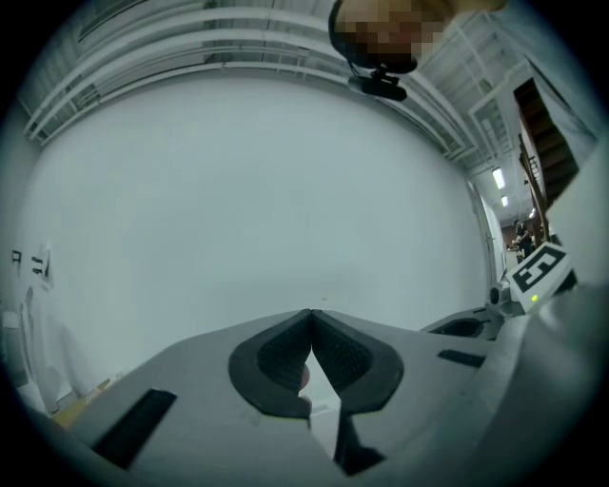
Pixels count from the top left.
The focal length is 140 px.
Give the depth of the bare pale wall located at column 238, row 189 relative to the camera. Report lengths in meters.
Roughly 0.476 m.
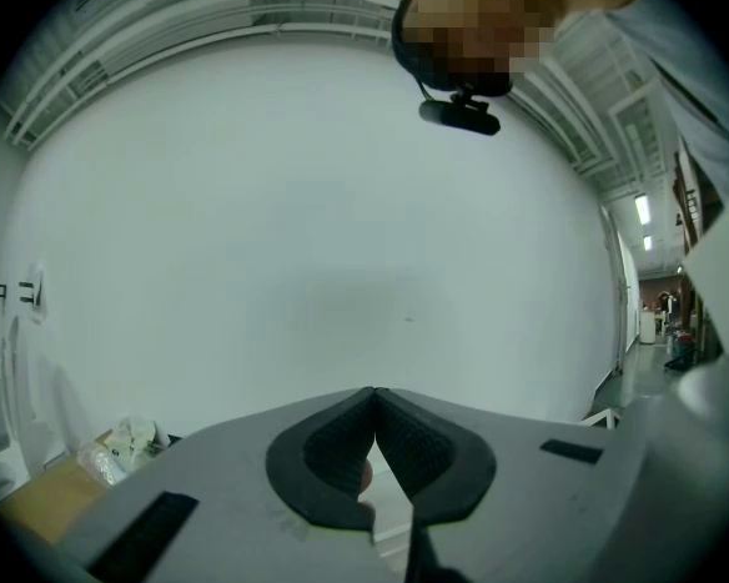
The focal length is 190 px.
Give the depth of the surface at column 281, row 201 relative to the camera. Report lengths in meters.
Roughly 0.440 m.
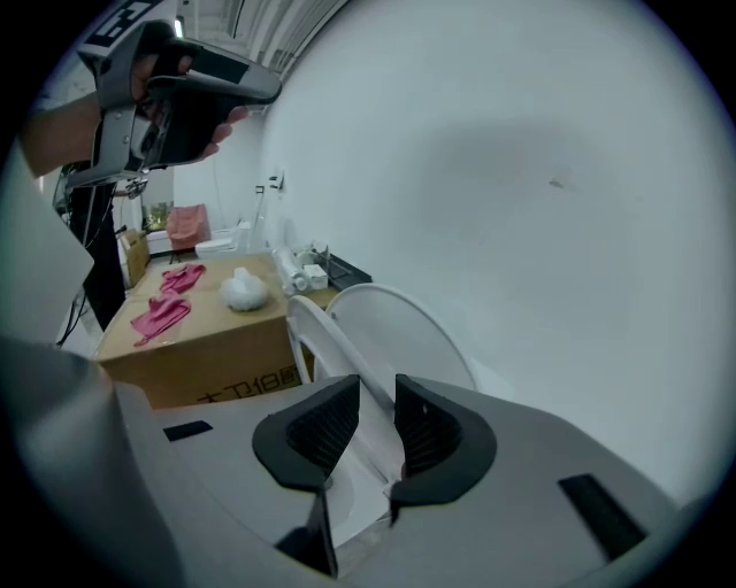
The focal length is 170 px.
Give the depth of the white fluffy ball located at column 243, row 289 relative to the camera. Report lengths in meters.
Roughly 0.405 m.
